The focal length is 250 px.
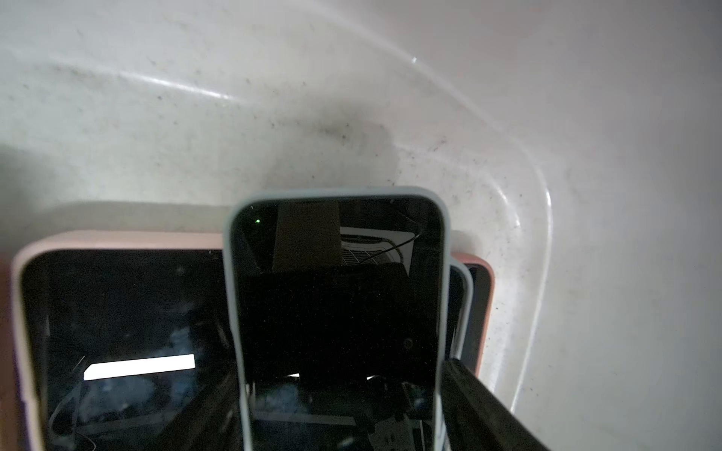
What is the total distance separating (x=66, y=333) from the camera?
77 mm

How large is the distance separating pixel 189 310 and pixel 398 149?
94mm

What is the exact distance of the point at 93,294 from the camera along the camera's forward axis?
0.077 metres

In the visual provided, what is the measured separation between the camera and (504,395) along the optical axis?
0.143 m

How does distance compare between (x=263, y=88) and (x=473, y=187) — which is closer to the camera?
(x=263, y=88)

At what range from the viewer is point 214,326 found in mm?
89

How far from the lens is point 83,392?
0.267 ft

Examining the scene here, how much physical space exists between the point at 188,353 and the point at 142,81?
0.083 meters

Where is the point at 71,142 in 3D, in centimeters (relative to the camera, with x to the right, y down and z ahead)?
(-8.3, -2.3, 7.5)

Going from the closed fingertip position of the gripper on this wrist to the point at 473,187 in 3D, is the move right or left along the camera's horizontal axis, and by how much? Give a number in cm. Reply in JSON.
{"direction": "right", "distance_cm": 5.4}

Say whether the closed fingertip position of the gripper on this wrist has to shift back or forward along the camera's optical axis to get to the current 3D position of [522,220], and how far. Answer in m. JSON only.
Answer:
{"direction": "forward", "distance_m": 0.029}

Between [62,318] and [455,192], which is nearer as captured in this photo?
[62,318]

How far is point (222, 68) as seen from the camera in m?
0.080

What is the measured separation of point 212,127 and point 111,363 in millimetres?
79

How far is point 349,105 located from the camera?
3.64 inches

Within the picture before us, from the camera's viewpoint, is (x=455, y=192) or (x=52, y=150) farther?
(x=455, y=192)

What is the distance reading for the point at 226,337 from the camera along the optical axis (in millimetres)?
91

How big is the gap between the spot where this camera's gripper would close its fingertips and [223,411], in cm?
4.4

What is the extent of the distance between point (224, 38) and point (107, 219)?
6.6cm

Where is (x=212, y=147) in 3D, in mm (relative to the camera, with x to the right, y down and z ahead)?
(-47, -25, 85)

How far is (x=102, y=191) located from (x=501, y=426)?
13.3 centimetres

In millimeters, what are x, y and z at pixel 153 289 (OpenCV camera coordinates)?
(-65, 19, 82)

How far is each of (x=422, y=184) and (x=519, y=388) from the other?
4.85 inches

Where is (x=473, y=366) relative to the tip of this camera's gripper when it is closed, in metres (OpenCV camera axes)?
(0.058, 0.013, 0.028)

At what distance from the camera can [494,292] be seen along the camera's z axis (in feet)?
0.434
